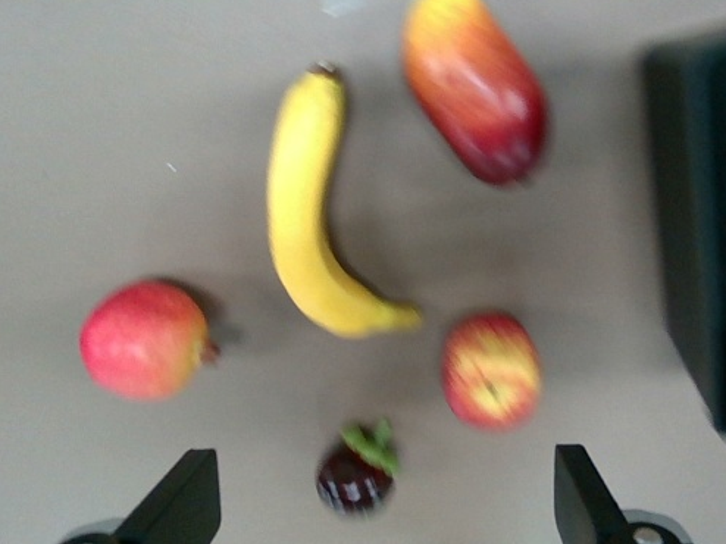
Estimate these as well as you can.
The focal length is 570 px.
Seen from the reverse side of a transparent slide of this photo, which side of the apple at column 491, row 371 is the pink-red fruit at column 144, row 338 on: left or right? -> right
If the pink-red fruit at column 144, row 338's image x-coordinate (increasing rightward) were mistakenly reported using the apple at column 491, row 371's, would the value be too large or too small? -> too large
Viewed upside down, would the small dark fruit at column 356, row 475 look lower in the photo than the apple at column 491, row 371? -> no
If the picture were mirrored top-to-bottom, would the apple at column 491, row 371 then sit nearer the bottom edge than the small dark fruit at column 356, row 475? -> yes
